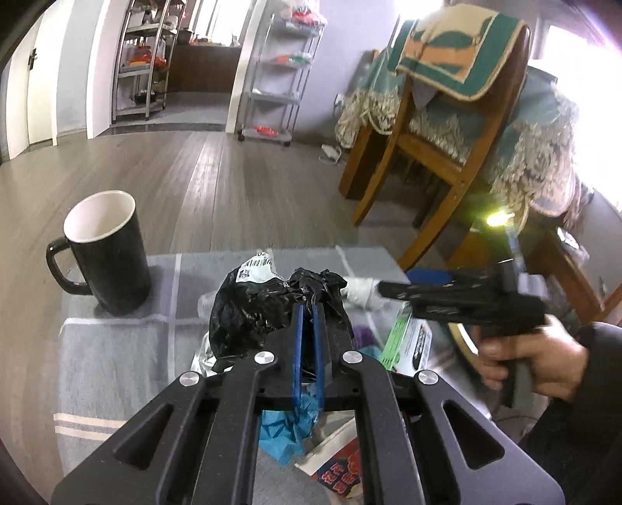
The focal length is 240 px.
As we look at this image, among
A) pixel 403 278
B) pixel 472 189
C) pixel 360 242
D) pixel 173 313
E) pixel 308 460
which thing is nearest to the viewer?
pixel 308 460

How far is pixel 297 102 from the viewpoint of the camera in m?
1.258

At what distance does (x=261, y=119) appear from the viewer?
1416 millimetres

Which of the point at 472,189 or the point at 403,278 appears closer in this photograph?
the point at 403,278

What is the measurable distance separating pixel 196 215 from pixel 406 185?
1334mm

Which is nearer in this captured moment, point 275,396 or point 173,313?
point 275,396

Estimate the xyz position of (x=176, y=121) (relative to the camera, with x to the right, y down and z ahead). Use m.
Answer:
(-1.048, -1.055, 1.471)

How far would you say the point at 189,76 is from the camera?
86.03 inches

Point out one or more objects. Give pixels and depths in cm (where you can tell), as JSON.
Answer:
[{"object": "grey checked cloth", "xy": [117, 350], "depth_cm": 17.2}, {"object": "blue crumpled glove", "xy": [288, 431], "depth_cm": 14.3}, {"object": "red packet", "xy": [342, 466]}, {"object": "black mug", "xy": [105, 253], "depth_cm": 15.0}, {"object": "crumpled black plastic bag", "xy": [253, 311], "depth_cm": 14.9}, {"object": "wooden chair", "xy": [430, 155], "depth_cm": 57.3}]

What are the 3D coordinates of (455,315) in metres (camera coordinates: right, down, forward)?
(0.112, 0.047, 0.154)

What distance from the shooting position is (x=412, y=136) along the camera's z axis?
0.658 m

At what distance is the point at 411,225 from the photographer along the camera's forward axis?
107.0 cm

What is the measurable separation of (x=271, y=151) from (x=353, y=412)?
1370 millimetres

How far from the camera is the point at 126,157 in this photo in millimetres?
905

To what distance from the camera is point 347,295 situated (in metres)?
0.308

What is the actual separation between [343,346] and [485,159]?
578 mm

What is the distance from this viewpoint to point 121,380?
15.3cm

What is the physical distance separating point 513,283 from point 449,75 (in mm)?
529
